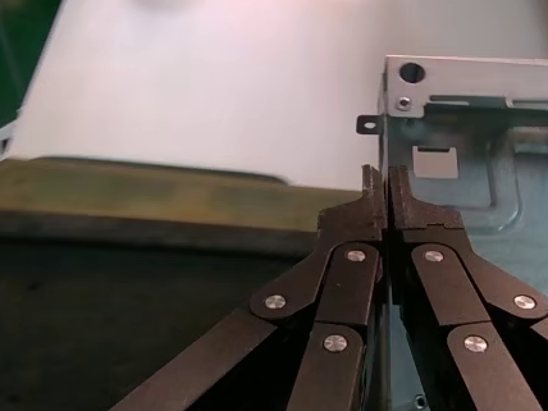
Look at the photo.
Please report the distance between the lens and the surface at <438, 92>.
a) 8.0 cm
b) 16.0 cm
b) 16.0 cm

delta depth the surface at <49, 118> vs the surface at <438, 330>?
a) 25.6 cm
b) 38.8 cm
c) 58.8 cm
b) 38.8 cm

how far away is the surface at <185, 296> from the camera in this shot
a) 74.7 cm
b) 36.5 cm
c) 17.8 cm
b) 36.5 cm

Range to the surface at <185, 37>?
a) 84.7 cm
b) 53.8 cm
b) 53.8 cm

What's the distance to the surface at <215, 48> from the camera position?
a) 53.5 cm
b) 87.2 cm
a) 53.5 cm

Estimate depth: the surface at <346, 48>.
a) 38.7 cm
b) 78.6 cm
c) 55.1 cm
c) 55.1 cm

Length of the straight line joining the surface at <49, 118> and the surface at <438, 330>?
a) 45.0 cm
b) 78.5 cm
a) 45.0 cm

